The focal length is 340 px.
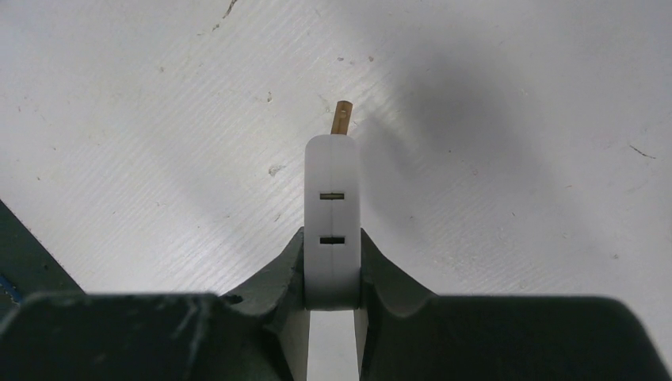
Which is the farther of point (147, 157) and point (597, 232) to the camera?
point (147, 157)

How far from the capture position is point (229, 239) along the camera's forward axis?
0.740 feet

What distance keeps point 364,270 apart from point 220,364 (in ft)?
0.204

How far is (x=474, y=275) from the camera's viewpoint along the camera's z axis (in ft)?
0.651

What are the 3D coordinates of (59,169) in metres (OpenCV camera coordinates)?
(-0.196, -0.014, 0.240)

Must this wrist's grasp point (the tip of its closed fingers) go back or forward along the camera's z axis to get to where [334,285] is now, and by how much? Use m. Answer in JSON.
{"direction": "back", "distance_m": 0.044}

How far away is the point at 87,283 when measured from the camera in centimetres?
25.9

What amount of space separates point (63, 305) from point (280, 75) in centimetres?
18.0

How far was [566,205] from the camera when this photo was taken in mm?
180

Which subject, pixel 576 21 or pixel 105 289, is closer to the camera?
pixel 576 21

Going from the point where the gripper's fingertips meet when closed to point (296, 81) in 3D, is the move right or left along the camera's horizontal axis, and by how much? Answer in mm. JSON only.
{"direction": "left", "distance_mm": 20}

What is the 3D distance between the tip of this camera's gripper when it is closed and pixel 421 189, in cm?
7.0

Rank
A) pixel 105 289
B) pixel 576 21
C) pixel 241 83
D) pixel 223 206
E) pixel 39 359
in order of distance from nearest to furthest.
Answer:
pixel 39 359, pixel 576 21, pixel 241 83, pixel 223 206, pixel 105 289

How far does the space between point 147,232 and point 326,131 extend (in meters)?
0.147

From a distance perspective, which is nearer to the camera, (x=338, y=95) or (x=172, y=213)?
(x=338, y=95)

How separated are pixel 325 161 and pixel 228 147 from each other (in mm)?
120

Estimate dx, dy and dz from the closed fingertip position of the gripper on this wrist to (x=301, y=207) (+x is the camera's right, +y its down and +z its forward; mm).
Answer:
(-19, -7, 61)

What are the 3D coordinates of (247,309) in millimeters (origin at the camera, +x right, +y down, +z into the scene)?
(-16, 23, 64)

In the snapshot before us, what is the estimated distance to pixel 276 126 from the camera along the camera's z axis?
0.202 m

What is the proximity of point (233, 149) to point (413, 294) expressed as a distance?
164 millimetres

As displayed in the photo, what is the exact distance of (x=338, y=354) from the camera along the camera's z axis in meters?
0.229

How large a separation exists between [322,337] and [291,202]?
9.6 centimetres

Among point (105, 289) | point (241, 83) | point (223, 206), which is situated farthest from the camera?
point (105, 289)

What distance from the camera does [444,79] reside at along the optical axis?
0.587ft

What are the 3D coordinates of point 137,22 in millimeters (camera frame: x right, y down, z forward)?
(-119, -101, 205)

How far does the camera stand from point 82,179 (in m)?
0.238

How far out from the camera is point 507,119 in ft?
0.581
